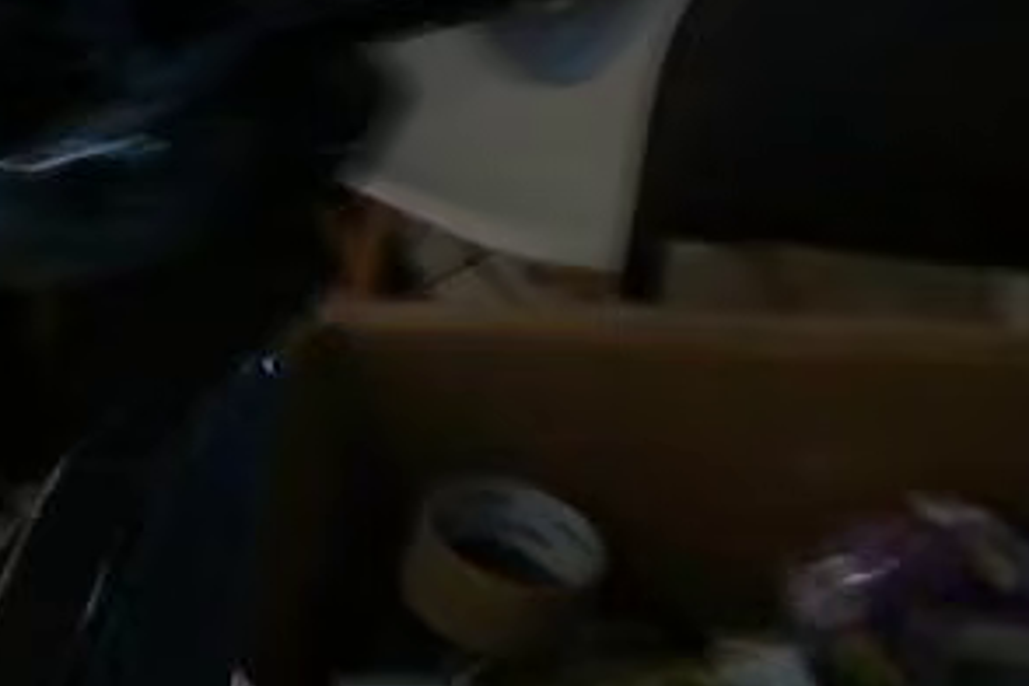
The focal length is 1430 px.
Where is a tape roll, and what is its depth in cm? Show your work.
Position in the image: (502, 561)
Edges: (421, 515), (573, 616)
Span in the image = √((573 - 421)² + (616 - 515)²) = 182 px
True span ≈ 6.2 cm
Depth = focal length · true span / span in the image = 1430 · 6.2 / 182 = 48.7 cm
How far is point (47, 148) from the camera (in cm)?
14.1
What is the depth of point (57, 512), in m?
0.083
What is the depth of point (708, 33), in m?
0.572
